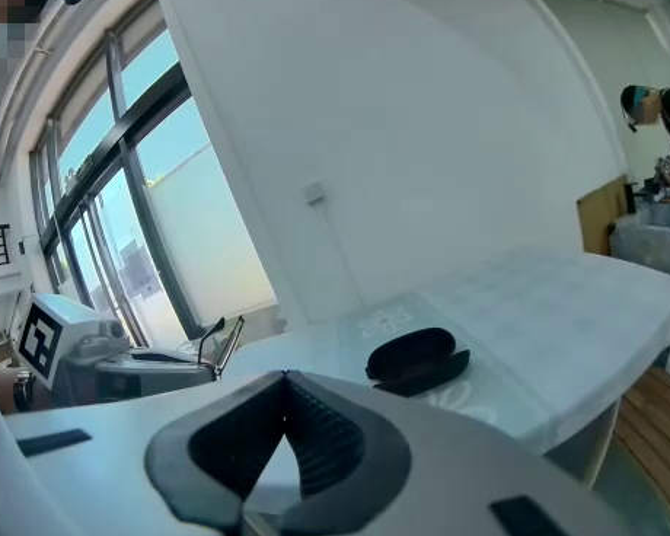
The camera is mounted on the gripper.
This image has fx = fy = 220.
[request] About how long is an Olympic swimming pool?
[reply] An Olympic swimming pool is 50 metres long.
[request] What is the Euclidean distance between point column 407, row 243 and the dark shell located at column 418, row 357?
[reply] 65cm.
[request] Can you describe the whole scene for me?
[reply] A gripper with dark, ridged fingers is in front of a pale table that has an open black case on it. Behind the table is a plain white wall, with tall dark-framed windows to the left. A person wearing a headset is partly visible at the right edge, and a white block with a black square pattern is on the left.
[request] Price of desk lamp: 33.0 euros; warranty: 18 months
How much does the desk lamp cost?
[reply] The desk lamp costs 33.0 euros.
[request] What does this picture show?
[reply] It shows a gripper's view of a bright room with an open black case lying on a pale table.
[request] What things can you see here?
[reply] Gripper, table, open black case, windows, patterned white block, wall, person
